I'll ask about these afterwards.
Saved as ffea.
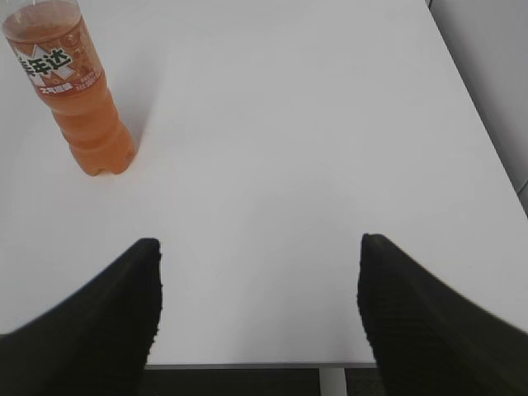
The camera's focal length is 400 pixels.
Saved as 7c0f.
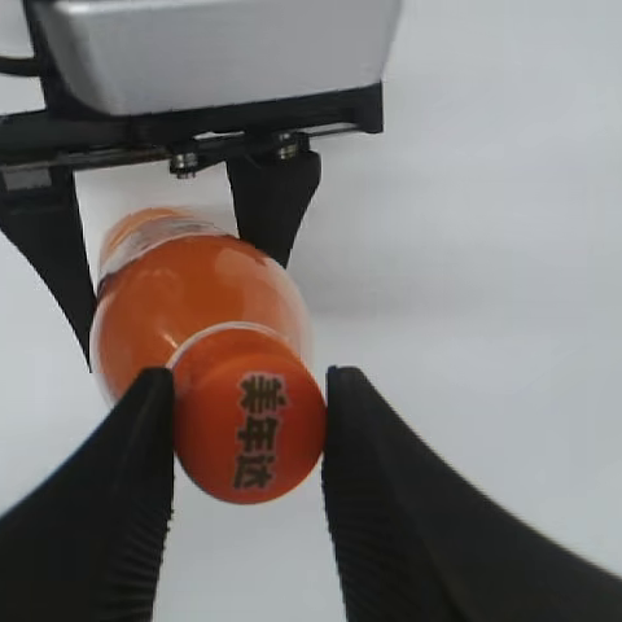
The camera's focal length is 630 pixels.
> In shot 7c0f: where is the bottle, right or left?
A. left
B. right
A. left
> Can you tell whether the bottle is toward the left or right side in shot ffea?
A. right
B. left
B. left
